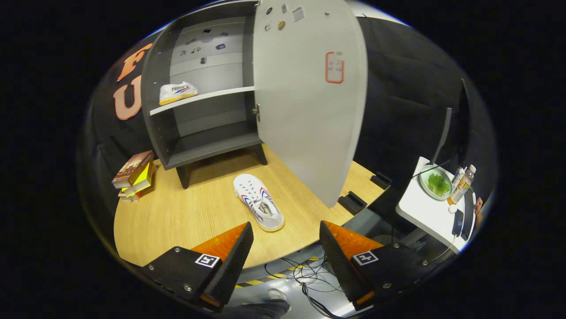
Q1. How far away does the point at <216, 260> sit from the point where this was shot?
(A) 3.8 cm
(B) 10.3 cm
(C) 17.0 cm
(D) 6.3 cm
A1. (D)

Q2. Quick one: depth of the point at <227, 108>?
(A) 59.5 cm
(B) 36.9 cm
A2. (A)

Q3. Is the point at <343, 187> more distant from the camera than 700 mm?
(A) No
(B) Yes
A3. (A)

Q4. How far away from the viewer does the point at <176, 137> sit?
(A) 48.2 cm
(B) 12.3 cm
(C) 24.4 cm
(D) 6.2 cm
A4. (A)

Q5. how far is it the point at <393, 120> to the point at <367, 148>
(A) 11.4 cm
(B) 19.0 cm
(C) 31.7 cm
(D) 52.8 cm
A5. (C)

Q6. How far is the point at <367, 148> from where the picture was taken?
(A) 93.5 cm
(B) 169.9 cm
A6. (A)

